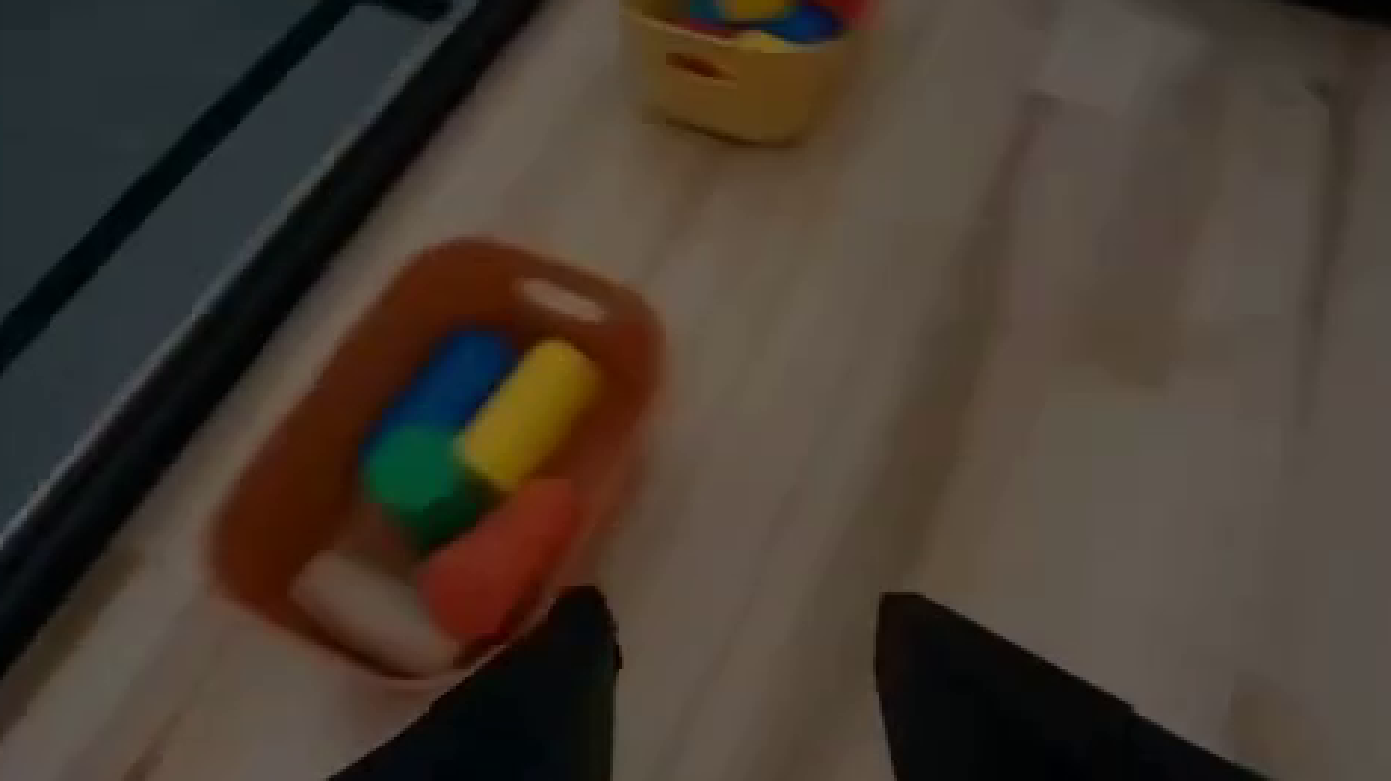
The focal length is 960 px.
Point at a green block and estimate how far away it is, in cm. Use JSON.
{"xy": [418, 483], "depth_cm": 29.0}
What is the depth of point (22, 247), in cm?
156.6
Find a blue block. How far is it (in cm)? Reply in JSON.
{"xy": [445, 394], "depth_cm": 34.4}
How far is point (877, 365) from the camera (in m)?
0.384
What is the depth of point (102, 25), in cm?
183.9
